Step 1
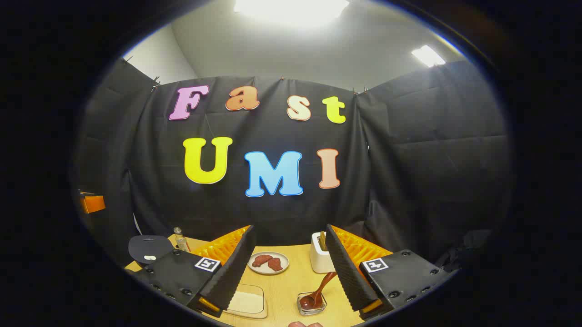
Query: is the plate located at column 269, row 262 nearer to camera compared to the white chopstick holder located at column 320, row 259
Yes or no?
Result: no
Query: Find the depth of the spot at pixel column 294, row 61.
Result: about 1428mm
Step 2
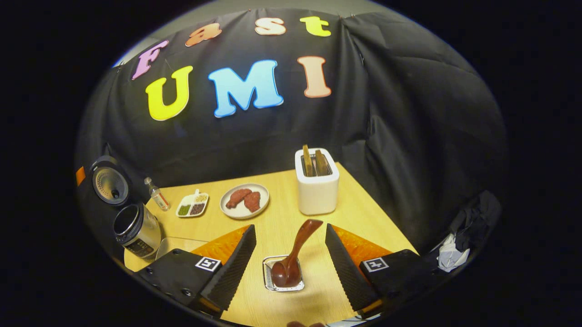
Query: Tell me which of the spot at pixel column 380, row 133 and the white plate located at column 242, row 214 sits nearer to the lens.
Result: the white plate located at column 242, row 214
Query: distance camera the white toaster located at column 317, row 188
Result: about 390mm
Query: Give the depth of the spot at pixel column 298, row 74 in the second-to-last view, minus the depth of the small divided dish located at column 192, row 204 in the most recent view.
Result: 905mm
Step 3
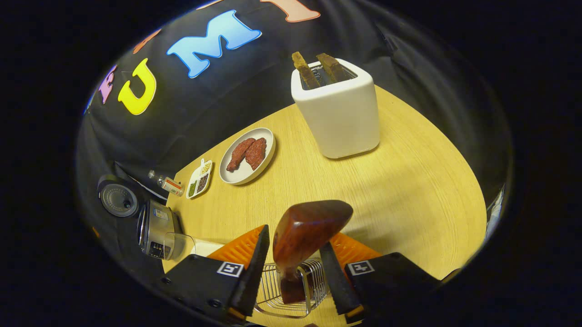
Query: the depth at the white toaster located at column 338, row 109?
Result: about 175mm
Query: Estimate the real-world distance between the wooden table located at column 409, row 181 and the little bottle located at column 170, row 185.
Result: about 785mm
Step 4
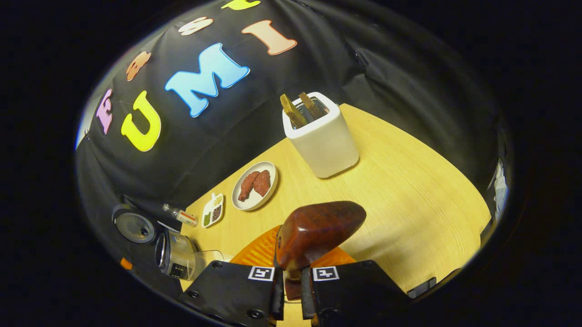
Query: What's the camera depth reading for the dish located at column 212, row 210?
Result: about 537mm
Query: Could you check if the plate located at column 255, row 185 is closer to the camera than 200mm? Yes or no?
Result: no
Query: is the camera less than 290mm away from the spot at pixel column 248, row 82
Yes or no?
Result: no
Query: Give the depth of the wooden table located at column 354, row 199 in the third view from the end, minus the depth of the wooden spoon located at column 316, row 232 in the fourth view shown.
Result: 432mm
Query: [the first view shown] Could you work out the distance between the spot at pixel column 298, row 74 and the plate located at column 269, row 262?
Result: about 2001mm
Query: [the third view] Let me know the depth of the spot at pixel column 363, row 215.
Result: about 195mm
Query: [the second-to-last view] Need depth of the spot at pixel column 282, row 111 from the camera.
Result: about 499mm
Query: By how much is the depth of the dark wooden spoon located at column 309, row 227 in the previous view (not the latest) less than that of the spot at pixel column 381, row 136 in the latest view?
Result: 259mm
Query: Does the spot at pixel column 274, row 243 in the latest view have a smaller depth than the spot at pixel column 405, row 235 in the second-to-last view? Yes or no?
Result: yes
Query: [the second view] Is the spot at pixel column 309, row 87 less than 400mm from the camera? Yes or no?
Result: no
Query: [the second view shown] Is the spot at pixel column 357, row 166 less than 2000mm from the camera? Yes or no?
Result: yes
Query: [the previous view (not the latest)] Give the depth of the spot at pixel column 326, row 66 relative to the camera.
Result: about 173mm
